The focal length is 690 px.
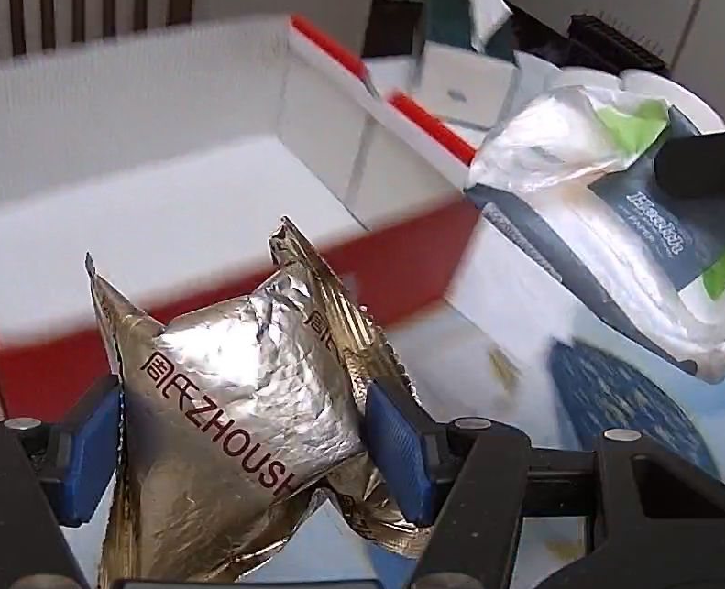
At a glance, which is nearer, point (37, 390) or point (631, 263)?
point (631, 263)

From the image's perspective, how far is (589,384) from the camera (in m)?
0.43

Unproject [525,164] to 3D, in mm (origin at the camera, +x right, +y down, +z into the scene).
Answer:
(50, -38, 202)

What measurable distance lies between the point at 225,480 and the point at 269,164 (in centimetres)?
40.5

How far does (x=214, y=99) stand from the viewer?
47.4 cm

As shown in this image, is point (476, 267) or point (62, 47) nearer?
point (476, 267)

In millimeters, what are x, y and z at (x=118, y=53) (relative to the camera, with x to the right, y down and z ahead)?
(-153, -153, 397)

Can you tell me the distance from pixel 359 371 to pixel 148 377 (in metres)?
0.04

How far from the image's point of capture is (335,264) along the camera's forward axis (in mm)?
318

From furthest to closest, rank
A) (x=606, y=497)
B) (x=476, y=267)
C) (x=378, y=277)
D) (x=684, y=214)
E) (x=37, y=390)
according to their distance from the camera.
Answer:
(x=476, y=267) → (x=378, y=277) → (x=37, y=390) → (x=684, y=214) → (x=606, y=497)

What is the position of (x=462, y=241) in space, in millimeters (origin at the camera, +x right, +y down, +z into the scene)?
(58, -30, 393)

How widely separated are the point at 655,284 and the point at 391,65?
21.28 inches

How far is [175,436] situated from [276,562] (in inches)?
7.83

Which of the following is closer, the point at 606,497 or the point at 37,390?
the point at 606,497

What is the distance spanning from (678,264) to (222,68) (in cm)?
36.5

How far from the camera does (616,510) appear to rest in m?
0.08

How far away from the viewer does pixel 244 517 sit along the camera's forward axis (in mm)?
133

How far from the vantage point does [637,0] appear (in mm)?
2080

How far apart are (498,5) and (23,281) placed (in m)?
0.44

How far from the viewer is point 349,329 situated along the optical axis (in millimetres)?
155

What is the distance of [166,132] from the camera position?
1.522 ft

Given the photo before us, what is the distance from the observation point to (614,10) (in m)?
2.17

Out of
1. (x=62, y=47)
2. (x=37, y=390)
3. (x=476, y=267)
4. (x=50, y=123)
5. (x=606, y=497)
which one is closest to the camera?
(x=606, y=497)
